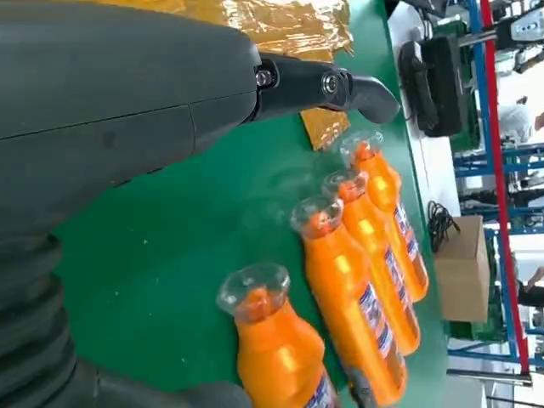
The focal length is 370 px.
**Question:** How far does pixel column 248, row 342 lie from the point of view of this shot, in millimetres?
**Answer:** 312

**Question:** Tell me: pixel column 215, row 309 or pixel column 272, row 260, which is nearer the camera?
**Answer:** pixel column 215, row 309

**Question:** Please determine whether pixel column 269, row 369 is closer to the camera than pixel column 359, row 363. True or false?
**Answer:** true

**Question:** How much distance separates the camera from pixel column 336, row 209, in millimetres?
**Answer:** 408

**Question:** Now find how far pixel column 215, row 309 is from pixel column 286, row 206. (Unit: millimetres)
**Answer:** 153

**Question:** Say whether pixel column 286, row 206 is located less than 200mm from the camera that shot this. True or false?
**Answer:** false

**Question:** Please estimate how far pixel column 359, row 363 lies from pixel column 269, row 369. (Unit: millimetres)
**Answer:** 177

